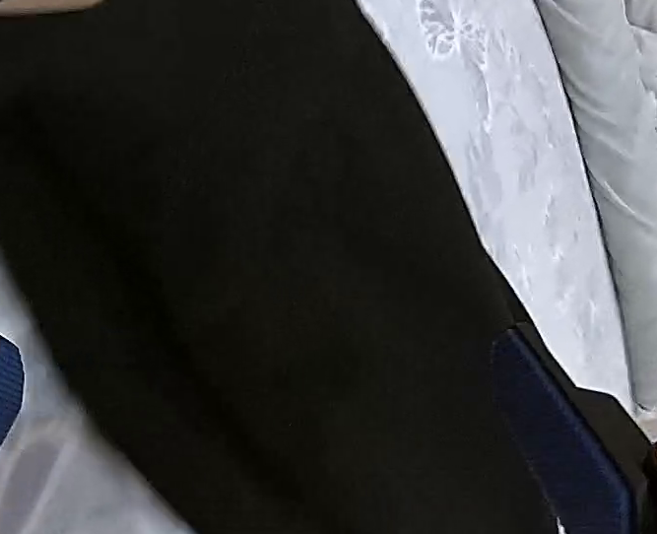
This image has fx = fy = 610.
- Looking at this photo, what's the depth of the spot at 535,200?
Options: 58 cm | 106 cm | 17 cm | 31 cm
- 58 cm
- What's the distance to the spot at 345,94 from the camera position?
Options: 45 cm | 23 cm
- 23 cm
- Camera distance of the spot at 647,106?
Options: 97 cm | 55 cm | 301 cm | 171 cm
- 97 cm
